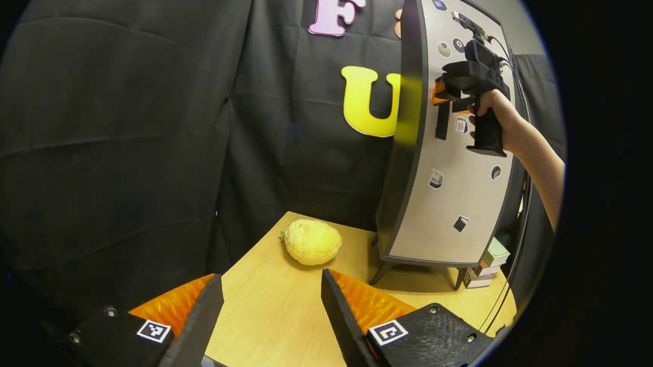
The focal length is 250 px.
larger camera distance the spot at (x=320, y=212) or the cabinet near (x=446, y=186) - the spot at (x=320, y=212)
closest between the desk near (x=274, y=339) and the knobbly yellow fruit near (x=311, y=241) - the desk
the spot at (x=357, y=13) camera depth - 82.8cm
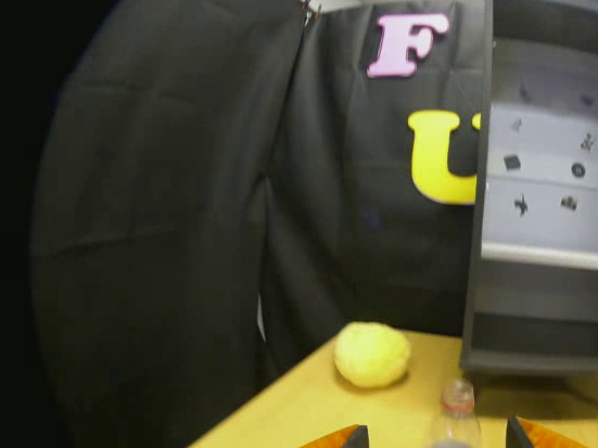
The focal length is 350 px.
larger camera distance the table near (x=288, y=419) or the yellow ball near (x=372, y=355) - the yellow ball
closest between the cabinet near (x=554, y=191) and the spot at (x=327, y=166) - the cabinet near (x=554, y=191)
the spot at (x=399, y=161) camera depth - 103.8cm
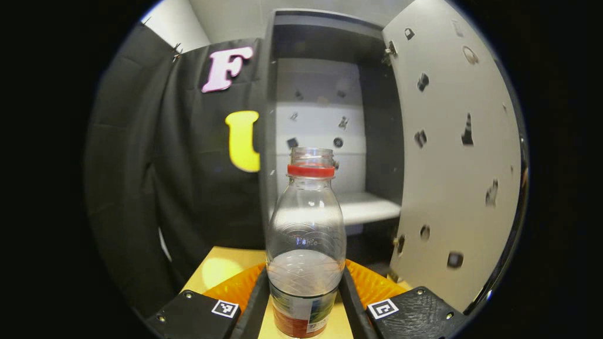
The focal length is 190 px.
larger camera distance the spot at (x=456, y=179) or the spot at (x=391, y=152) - the spot at (x=391, y=152)
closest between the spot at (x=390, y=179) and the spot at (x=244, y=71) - the spot at (x=390, y=179)
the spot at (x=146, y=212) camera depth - 77.7cm
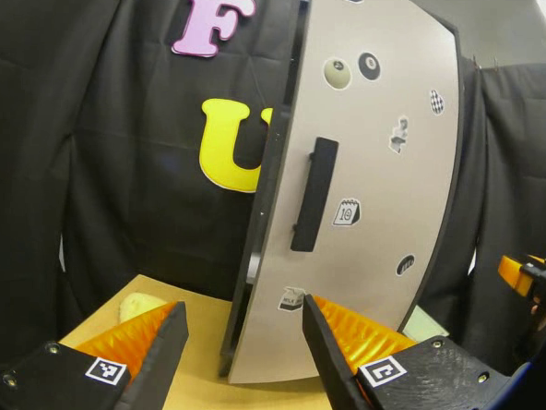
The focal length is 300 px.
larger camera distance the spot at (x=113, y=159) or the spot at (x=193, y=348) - the spot at (x=113, y=159)
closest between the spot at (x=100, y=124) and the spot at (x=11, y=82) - the spot at (x=11, y=82)
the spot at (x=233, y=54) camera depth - 93.3cm
